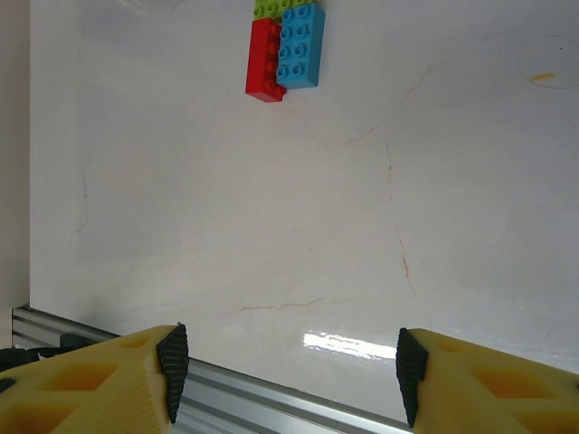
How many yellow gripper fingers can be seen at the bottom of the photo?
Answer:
There are two yellow gripper fingers.
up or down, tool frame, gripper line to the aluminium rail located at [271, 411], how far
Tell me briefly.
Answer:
Around 24.4 cm down, I think.
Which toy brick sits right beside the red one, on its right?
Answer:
The blue brick is right beside the red one.
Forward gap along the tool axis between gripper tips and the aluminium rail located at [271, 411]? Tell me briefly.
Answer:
Approximately 14.8 cm.
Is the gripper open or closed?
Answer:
The gripper is open.
